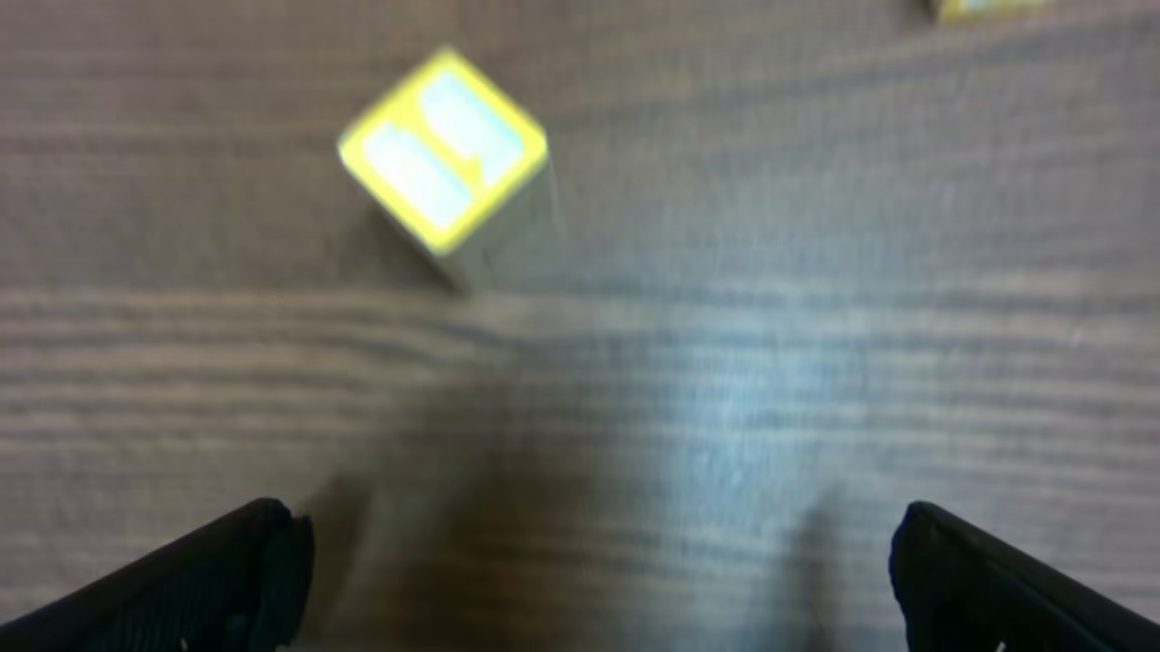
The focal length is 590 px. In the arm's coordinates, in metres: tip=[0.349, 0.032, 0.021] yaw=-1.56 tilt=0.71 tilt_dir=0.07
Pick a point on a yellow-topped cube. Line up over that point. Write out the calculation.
Yellow-topped cube: pixel (444, 147)
Spot straight below the gripper: (583, 524)
Offset right in the image ≈ -0.025 m
Offset up in the image ≈ 0.068 m
Image right, in the arm's axes = (cos(yaw), sin(yaw)) = (cos(-1.56), sin(-1.56)) = (0.011, -1.000)
Image up, in the arm's axes = (-sin(yaw), cos(yaw)) = (1.000, 0.011)
Move = offset right × image right + offset up × image up = -0.025 × (0.011, -1.000) + 0.068 × (1.000, 0.011) = (0.068, 0.026) m
New position = tip + move = (0.349, 0.032) + (0.068, 0.026) = (0.417, 0.058) m
Length of the move = √(0.068² + 0.026²) = 0.073 m
Already lined up (within 0.02 m)? 0.073 ≥ 0.02, so no
